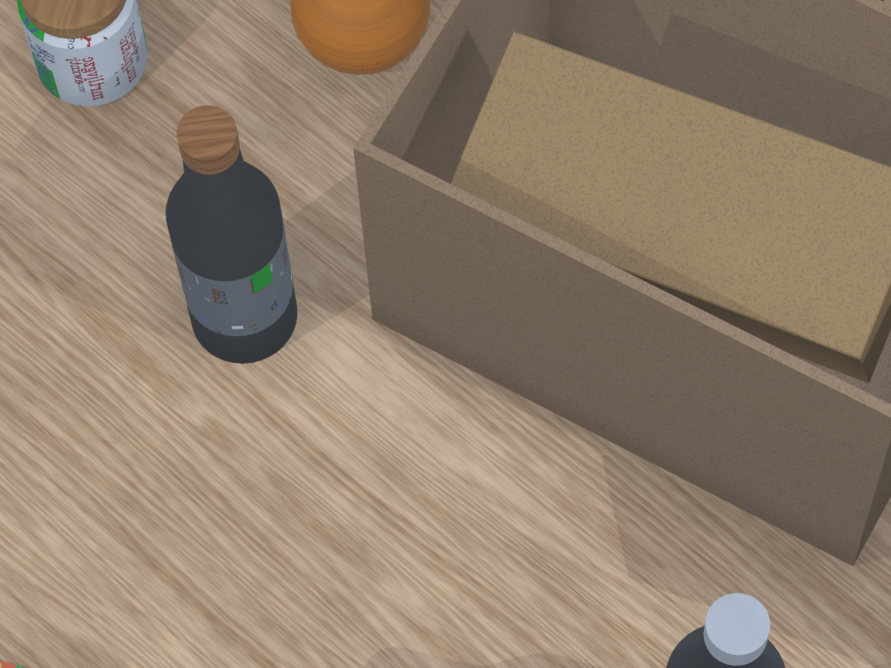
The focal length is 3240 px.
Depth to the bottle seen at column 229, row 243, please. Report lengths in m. 1.67 meters
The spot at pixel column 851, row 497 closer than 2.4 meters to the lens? yes
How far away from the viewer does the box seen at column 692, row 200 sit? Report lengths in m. 1.61 meters
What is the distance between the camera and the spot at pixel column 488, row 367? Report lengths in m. 1.78 meters
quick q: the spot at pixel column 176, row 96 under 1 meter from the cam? no
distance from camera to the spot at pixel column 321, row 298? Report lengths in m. 1.82 meters
